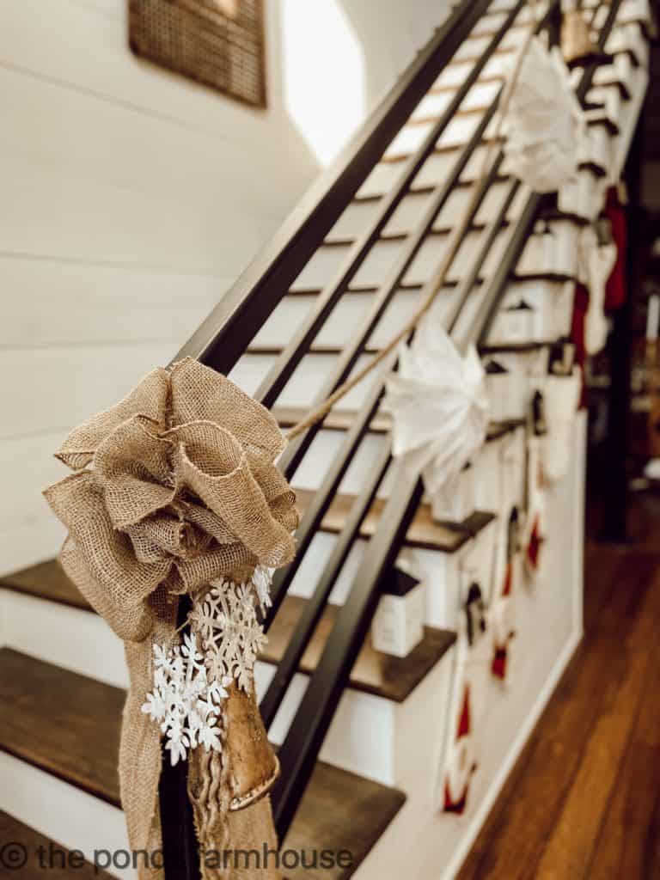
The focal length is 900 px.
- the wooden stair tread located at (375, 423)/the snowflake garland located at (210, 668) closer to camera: the snowflake garland
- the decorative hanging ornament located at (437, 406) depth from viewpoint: 138.1 centimeters
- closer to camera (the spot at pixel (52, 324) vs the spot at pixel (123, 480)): the spot at pixel (123, 480)
